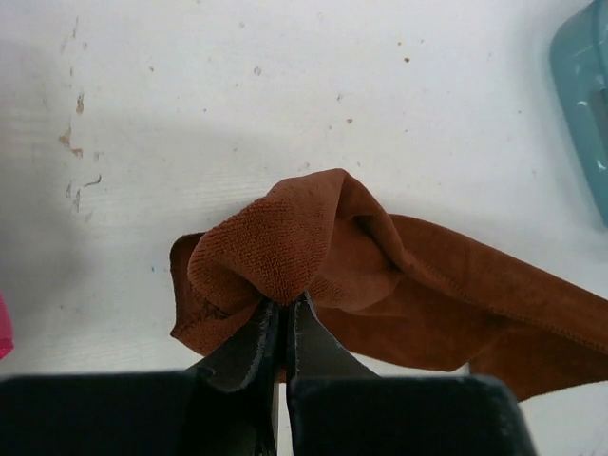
**Question:** Which object has the greater depth, the spot at x=205, y=143 or the spot at x=370, y=122?
**Answer:** The spot at x=370, y=122, it's more distant.

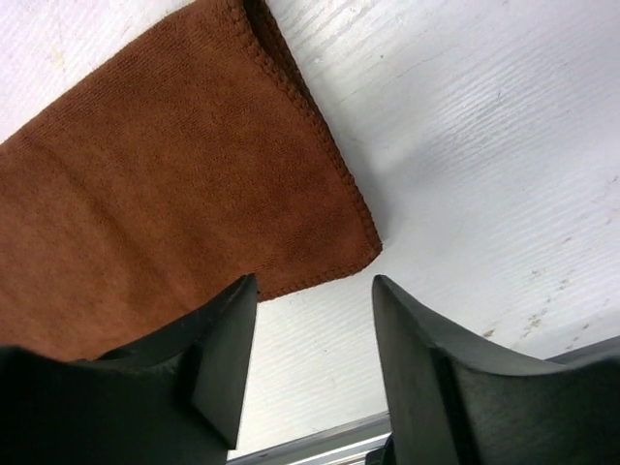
**Question:** Which object has the greater depth, the spot at x=53, y=237 or the spot at x=387, y=189?
**Answer:** The spot at x=53, y=237, it's more distant.

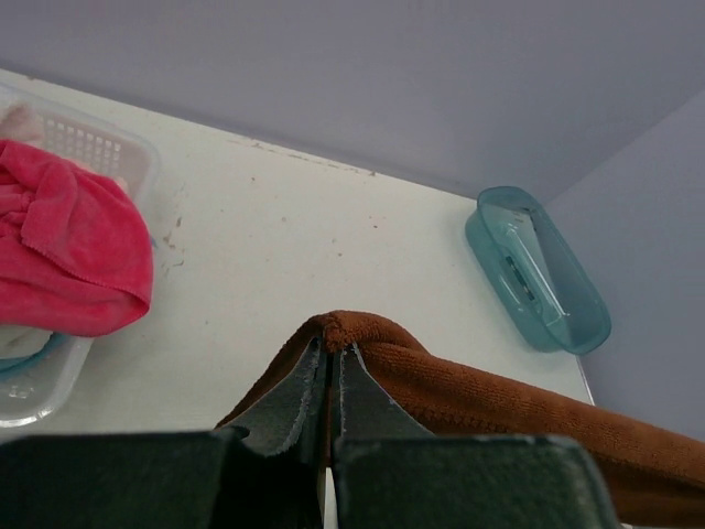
**Question:** Which object has the greater depth, the spot at x=53, y=177 or the spot at x=668, y=58?
**Answer:** The spot at x=668, y=58, it's more distant.

